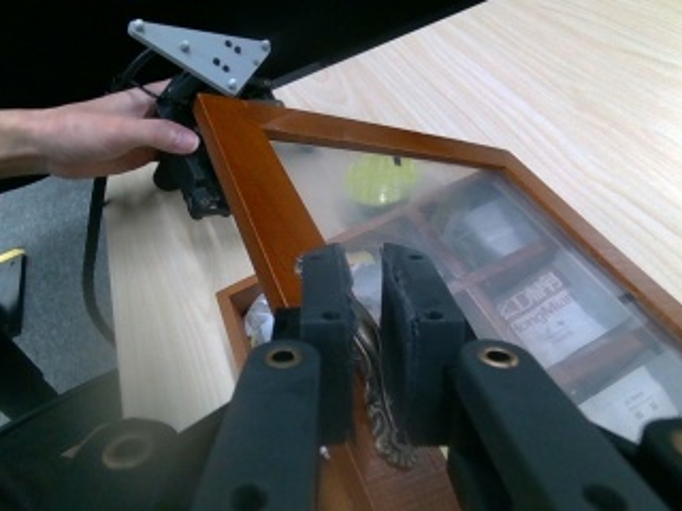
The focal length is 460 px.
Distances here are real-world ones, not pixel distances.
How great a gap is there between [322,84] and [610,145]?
0.898 ft

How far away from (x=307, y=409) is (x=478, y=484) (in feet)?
0.09

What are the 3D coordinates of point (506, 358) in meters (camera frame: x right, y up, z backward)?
(0.026, -0.016, -0.073)

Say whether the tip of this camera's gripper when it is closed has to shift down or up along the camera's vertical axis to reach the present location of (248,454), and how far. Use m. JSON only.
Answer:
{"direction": "down", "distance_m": 0.017}

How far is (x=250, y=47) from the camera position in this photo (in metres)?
0.32

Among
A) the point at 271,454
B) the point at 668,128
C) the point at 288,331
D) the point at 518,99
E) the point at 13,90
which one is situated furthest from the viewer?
the point at 13,90

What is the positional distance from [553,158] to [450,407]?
0.33 meters

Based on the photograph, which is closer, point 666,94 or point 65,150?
point 65,150

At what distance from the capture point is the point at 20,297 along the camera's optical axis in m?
1.33

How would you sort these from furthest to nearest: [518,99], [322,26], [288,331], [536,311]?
1. [322,26]
2. [518,99]
3. [536,311]
4. [288,331]

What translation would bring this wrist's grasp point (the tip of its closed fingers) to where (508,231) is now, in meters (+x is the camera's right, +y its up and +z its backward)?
(0.093, 0.021, -0.160)

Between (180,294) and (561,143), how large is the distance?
0.32 metres

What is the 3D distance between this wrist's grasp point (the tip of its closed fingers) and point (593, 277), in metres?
0.18

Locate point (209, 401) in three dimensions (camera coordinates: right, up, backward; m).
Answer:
(-0.085, -0.094, -0.295)

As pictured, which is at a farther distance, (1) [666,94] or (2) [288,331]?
(1) [666,94]

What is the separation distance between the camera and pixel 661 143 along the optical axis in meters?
0.35

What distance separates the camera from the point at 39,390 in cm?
49.6

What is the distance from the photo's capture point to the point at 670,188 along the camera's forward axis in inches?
12.75

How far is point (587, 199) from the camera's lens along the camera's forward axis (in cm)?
33.2

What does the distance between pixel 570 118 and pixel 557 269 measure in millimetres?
188

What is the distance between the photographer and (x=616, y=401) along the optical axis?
20.9cm

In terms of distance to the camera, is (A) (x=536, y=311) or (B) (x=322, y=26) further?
(B) (x=322, y=26)

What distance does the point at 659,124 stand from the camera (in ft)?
1.18

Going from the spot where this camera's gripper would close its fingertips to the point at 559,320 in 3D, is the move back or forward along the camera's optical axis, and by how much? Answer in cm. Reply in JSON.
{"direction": "forward", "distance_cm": 12.5}

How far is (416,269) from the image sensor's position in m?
0.09

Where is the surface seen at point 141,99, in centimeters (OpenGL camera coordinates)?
(-14.9, 11.7, -33.9)
